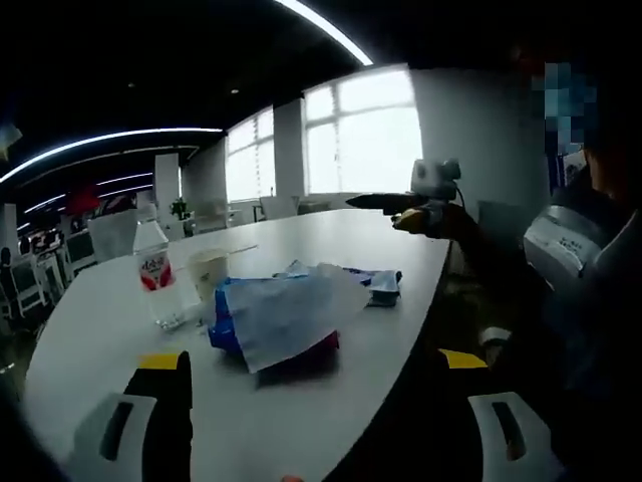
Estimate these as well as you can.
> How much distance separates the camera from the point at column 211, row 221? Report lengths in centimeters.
281.2 centimeters.
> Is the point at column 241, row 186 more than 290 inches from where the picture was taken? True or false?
False.
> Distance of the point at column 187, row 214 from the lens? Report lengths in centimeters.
312.7 centimeters.
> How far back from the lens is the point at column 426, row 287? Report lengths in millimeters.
342 millimeters.
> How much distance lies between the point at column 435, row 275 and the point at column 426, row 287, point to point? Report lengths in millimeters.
70 millimeters.
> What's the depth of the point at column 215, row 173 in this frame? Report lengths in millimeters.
4833 millimeters.
